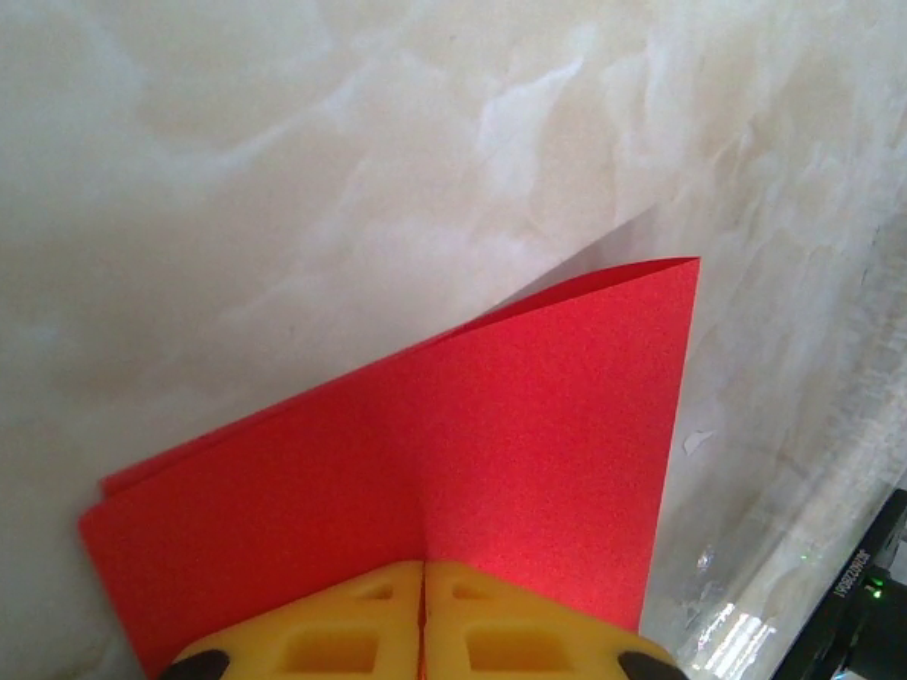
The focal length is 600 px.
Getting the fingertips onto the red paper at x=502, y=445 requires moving 1.3 centimetres right, 2.0 centimetres up and 1.0 centimetres forward.
